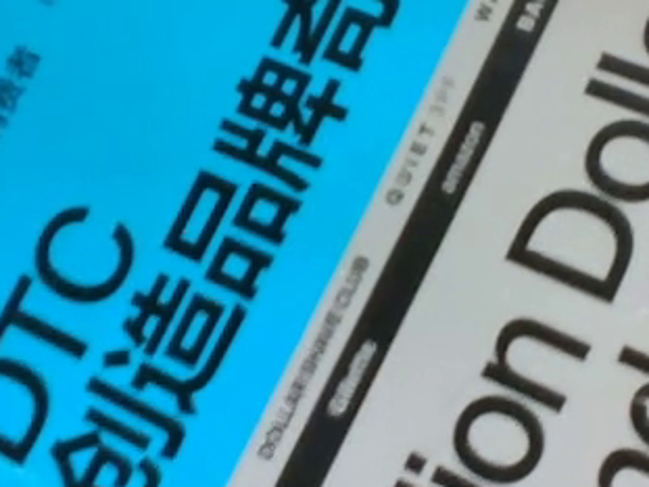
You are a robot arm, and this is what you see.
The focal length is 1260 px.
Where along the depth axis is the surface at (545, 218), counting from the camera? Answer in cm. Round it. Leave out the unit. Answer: 25
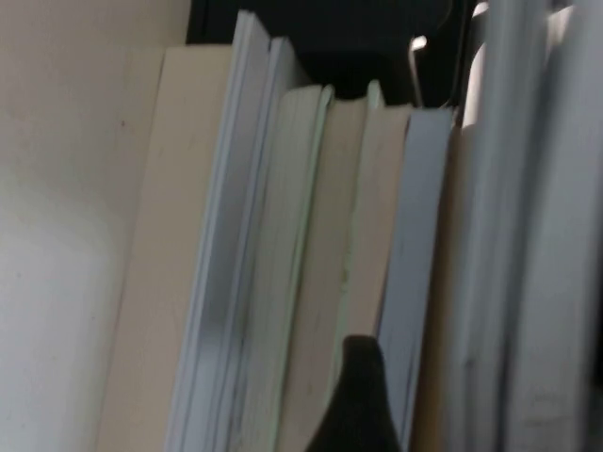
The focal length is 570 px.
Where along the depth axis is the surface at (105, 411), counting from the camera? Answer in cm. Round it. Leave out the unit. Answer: 20
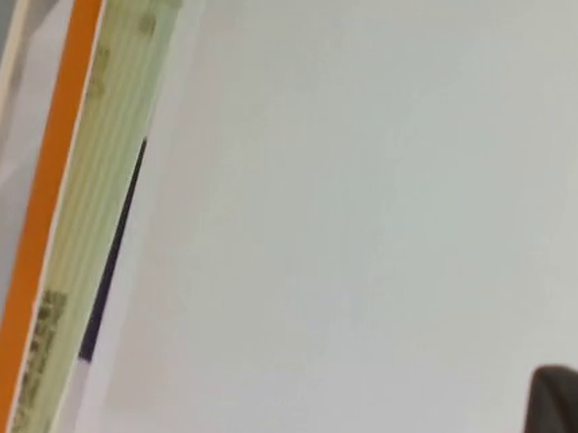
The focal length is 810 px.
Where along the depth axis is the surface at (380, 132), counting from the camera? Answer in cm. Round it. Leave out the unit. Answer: 38
